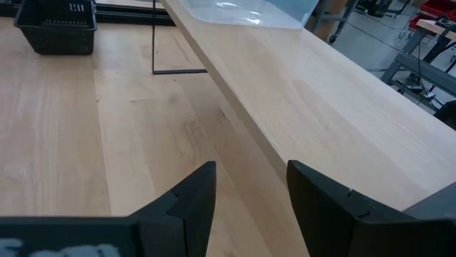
The gap from the gripper tips to the black basket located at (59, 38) is around 434 mm.
